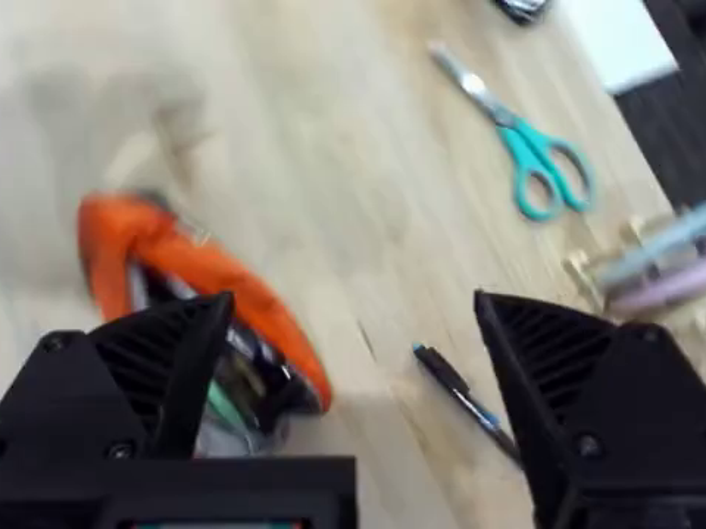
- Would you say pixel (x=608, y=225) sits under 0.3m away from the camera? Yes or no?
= No.
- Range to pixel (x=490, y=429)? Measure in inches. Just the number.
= 17.7
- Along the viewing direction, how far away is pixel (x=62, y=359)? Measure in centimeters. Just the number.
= 15.7
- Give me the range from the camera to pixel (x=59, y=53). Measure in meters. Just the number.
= 0.449
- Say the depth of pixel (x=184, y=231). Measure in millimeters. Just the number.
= 375
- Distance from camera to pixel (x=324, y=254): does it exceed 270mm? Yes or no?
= Yes.
